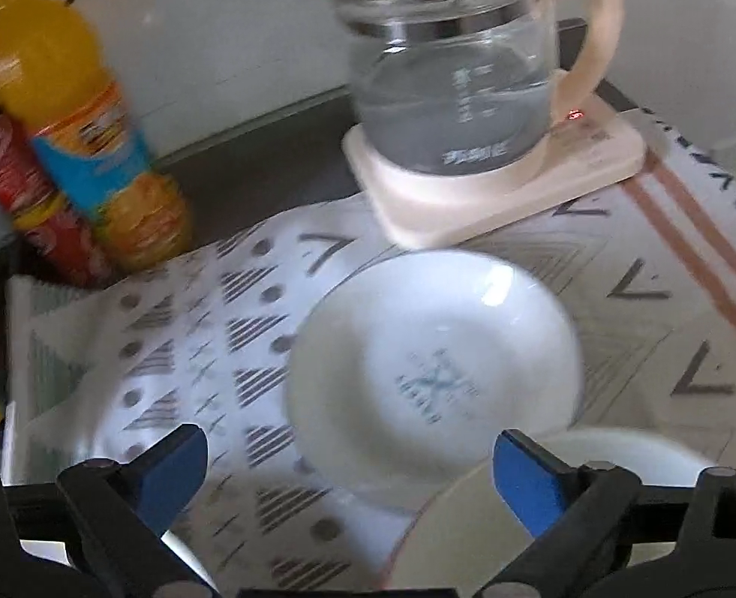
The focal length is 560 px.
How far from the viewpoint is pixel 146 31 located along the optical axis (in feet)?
1.33

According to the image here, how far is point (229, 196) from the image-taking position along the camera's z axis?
50.0 cm

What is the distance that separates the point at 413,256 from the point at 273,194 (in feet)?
0.56

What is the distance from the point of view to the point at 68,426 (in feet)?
1.28

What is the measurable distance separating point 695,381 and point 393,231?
24.0 cm

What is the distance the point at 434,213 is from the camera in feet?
1.35

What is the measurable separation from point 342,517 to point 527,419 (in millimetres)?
125

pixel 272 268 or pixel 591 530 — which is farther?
pixel 272 268

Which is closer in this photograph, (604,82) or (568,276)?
(568,276)

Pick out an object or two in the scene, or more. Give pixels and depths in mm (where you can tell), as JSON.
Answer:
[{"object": "small dish", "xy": [434, 361], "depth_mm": 363}, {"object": "cream bowl", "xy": [461, 541], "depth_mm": 207}, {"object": "glass kettle", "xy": [452, 99]}]

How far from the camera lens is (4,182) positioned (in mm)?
388

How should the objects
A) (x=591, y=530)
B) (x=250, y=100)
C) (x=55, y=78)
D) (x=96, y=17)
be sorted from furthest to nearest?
(x=250, y=100) → (x=96, y=17) → (x=55, y=78) → (x=591, y=530)

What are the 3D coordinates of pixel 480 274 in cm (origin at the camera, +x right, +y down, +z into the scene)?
(7.5, -1.6, 36.7)

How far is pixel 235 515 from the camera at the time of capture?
0.32 meters

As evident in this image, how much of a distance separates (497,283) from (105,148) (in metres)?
0.30

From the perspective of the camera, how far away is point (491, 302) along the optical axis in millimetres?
365

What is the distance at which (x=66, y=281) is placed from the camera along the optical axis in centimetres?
47.0

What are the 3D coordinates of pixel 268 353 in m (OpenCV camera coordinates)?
(-0.071, 0.039, 0.397)
